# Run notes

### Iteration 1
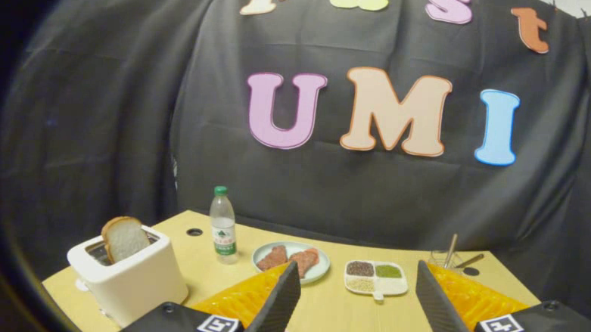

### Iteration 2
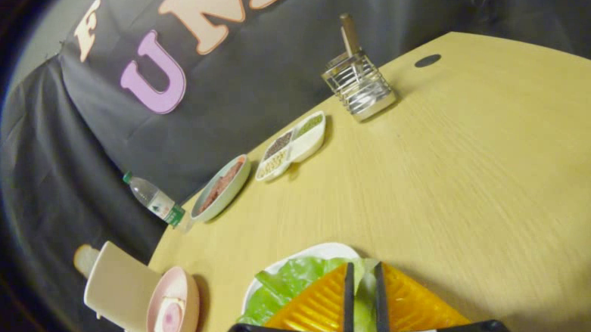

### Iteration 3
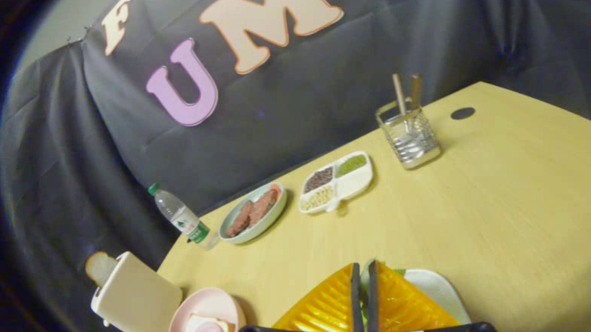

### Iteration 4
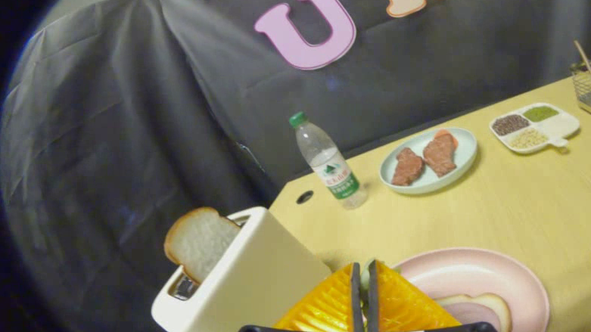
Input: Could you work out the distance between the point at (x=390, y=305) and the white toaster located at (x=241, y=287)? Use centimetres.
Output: 18.3 centimetres.
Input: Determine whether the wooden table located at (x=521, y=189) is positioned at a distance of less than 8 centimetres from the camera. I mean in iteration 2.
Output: No.
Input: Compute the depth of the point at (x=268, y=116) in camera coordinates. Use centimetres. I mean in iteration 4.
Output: 90.0 centimetres.
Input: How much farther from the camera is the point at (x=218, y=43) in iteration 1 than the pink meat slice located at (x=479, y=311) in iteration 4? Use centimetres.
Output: 81.0 centimetres.
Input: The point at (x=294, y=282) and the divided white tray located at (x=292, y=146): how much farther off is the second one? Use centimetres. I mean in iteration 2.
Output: 26.5 centimetres.
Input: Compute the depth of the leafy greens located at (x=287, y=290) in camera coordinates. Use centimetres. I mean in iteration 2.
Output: 18.3 centimetres.
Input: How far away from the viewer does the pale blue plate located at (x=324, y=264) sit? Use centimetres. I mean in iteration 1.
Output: 61.5 centimetres.
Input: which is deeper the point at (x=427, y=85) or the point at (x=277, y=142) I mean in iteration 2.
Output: The point at (x=277, y=142).
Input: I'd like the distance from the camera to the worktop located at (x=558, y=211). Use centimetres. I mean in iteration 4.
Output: 16.1 centimetres.
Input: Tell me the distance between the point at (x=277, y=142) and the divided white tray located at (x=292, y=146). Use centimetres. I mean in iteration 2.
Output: 9.1 centimetres.
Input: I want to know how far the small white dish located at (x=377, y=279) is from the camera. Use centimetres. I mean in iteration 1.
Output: 53.5 centimetres.
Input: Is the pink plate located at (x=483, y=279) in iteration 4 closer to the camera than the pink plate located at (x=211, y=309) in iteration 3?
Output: Yes.
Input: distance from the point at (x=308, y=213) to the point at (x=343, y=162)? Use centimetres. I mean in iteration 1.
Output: 25.7 centimetres.
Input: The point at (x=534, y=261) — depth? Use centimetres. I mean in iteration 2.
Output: 7.3 centimetres.
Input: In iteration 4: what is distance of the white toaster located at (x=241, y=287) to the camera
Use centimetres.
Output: 22.2 centimetres.
